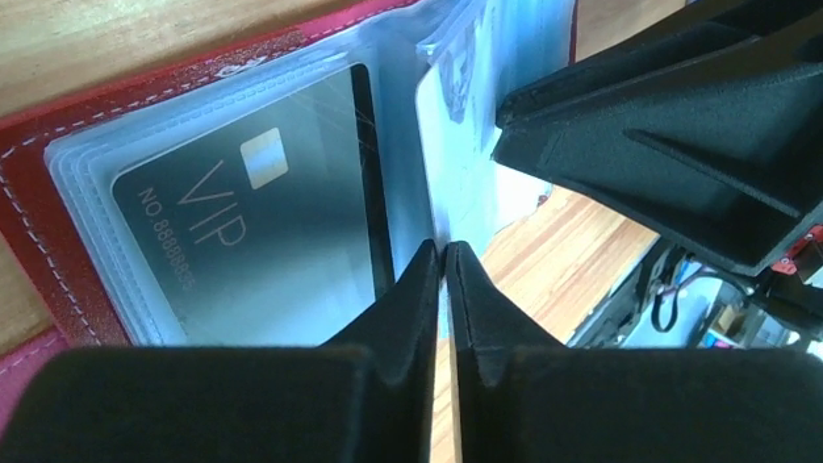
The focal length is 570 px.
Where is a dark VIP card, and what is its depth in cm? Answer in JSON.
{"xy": [251, 208], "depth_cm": 11.6}
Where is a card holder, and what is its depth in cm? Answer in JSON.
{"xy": [50, 159], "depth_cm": 8.7}
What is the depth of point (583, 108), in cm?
14.9
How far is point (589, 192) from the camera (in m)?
0.163
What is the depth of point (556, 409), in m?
0.032
